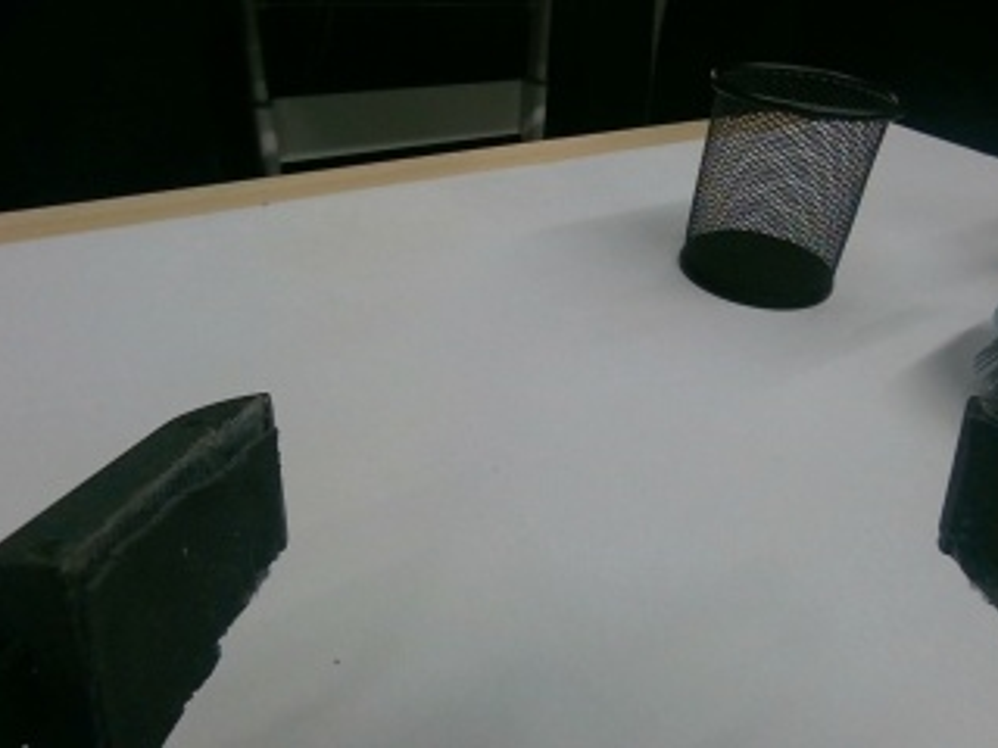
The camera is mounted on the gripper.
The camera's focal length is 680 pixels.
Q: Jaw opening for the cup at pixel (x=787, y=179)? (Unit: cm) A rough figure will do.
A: Probably around 8 centimeters.
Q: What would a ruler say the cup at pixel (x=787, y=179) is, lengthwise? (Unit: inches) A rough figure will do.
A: Best guess, 5 inches.
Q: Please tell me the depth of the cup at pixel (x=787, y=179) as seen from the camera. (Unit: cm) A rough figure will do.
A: 31 centimeters, roughly.
